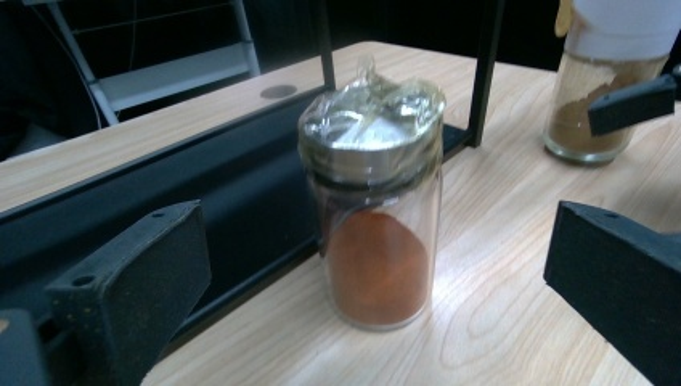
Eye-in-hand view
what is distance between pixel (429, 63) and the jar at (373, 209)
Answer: 431 millimeters.
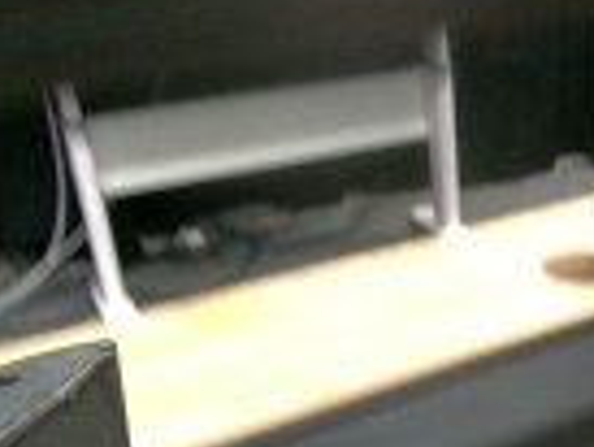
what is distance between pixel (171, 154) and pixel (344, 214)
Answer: 508 millimeters.
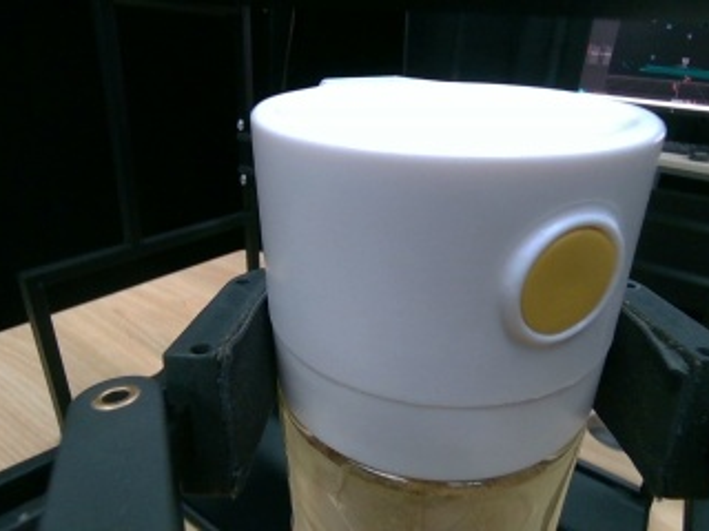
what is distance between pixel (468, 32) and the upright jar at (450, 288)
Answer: 1904 millimeters.
